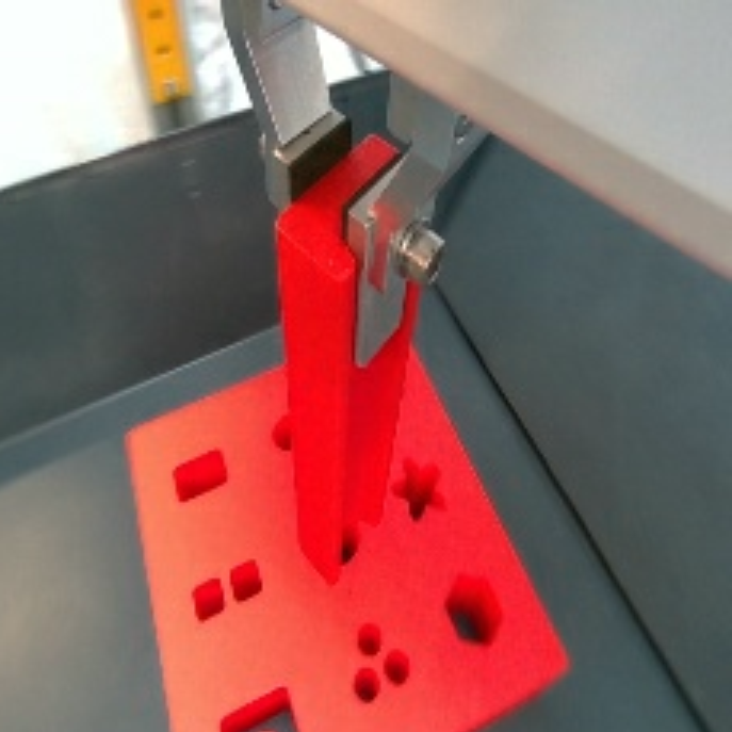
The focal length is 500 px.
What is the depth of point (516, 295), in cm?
43.7
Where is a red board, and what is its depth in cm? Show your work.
Location: (433, 628)
Edge pixels: (161, 657), (487, 501)
Apparent span = sqrt((487 - 161)^2 + (657 - 501)^2) = 361 px
Physical span ≈ 22.6 cm
Distance = focal length * physical span / apparent span = 500 * 22.6 / 361 = 31.3 cm
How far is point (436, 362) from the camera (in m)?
0.46
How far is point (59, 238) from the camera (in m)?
0.38
